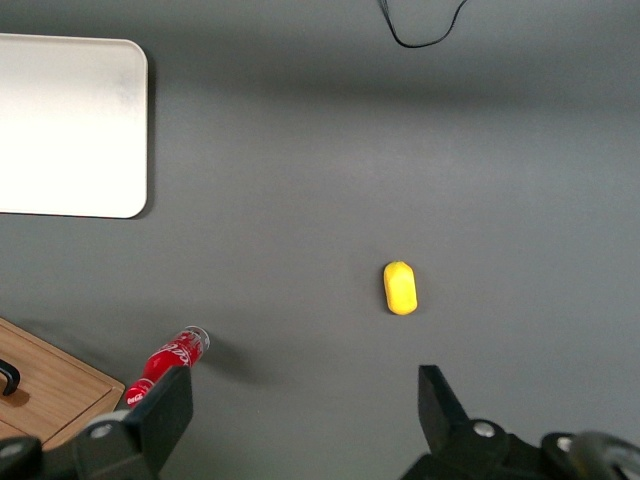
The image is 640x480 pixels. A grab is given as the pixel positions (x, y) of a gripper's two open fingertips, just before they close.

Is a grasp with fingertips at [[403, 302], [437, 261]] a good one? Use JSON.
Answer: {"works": false, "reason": "finger_hits_object"}

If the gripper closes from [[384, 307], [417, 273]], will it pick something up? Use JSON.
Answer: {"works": true}

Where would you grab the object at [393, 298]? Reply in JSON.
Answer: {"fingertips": [[377, 289], [417, 283]]}

